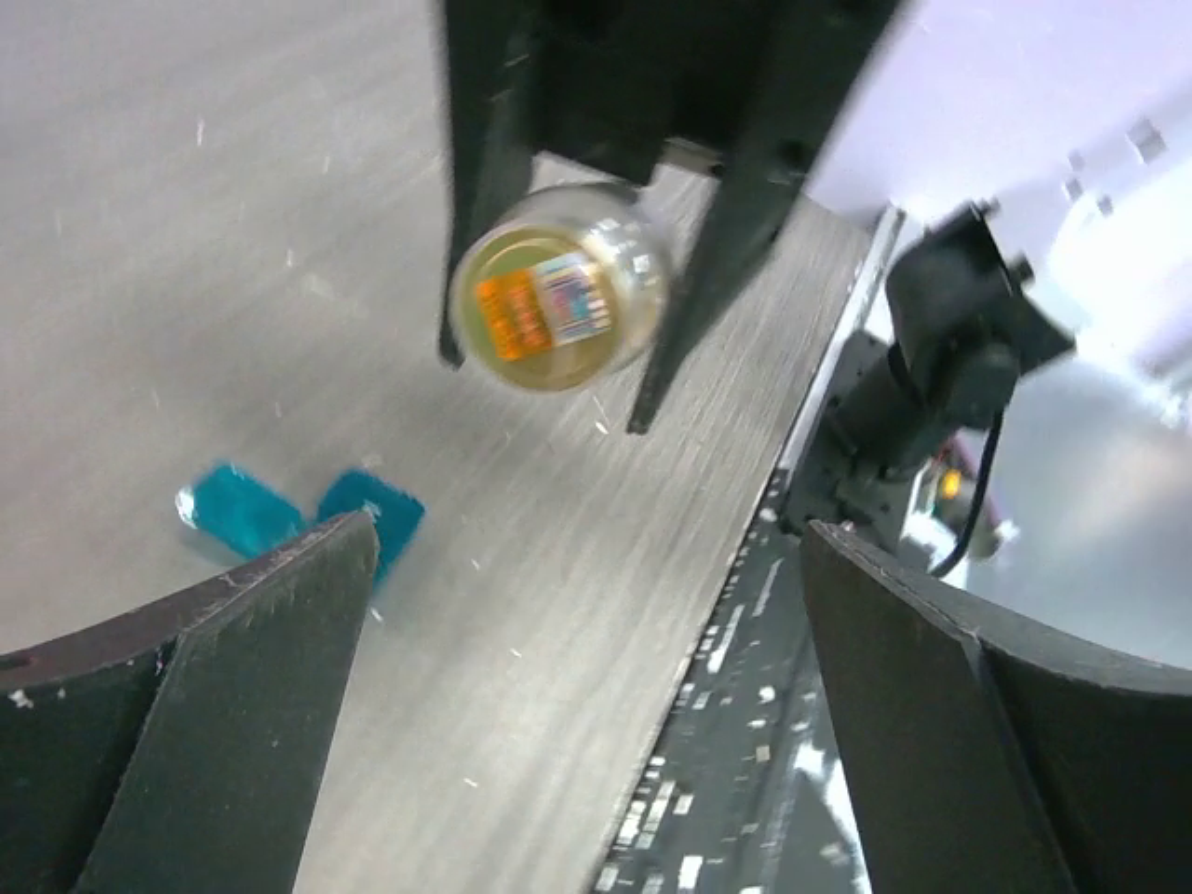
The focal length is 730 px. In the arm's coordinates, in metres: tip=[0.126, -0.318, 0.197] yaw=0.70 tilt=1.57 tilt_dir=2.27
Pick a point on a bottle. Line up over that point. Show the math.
Bottle: pixel (555, 308)
Where the gripper would land: (463, 774)
Offset right in the image ≈ -0.013 m, ignoring height (the point only appears right of the landing spot because of the viewpoint)
Offset up in the image ≈ 0.041 m
Image right, in the arm's axes = (cos(yaw), sin(yaw)) = (cos(0.70), sin(0.70)) = (0.765, 0.644)
Image up, in the arm's axes = (-sin(yaw), cos(yaw)) = (-0.644, 0.765)
Move = offset right × image right + offset up × image up = -0.013 × (0.765, 0.644) + 0.041 × (-0.644, 0.765) = (-0.036, 0.023) m
New position = tip + move = (0.126, -0.318) + (-0.036, 0.023) = (0.090, -0.295) m
Length of the move = √((-0.036)² + 0.023²) = 0.043 m
Already lined up (within 0.02 m)? 0.043 ≥ 0.02, so no
